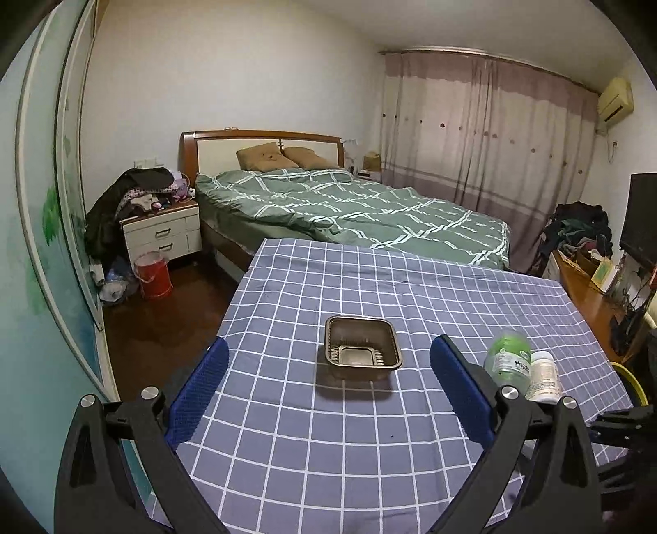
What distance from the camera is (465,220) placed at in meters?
1.611

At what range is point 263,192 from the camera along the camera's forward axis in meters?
1.655

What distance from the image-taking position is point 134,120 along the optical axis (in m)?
1.232

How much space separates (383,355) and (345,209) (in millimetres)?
1237

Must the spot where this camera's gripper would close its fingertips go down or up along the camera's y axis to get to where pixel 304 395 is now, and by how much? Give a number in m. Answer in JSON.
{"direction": "down", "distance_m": 0.071}

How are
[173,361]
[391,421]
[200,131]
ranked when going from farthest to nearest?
[200,131] → [173,361] → [391,421]

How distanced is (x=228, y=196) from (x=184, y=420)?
5.323ft

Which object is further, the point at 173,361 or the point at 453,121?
the point at 453,121

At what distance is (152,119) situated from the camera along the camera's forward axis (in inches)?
52.67

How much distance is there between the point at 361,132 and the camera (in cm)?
311.5

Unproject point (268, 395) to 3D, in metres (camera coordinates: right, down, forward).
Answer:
(-0.049, 0.105, 0.191)

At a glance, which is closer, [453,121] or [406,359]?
[406,359]

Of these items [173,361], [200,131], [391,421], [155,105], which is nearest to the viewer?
[391,421]

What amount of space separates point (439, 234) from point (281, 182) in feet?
3.985

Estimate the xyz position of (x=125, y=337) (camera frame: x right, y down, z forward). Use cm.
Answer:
(-114.8, 37.4, 106.7)

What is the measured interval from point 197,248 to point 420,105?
10.139 ft

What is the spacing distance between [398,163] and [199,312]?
116.19 inches

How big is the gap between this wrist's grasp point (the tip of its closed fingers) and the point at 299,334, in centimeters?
14.0

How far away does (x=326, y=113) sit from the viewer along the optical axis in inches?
101.18

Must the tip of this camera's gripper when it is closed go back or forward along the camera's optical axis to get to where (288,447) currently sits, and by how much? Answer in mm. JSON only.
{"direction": "forward", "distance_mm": 21}

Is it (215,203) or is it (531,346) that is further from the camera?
(215,203)

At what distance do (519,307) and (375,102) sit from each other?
3634mm

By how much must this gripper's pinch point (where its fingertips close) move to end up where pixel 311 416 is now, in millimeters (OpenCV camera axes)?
(-12, 81, 48)

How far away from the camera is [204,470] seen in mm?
120

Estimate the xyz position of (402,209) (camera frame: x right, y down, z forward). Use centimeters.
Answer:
(50.2, -41.3, 160.2)

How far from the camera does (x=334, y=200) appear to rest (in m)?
1.578

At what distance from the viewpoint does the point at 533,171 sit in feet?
6.470
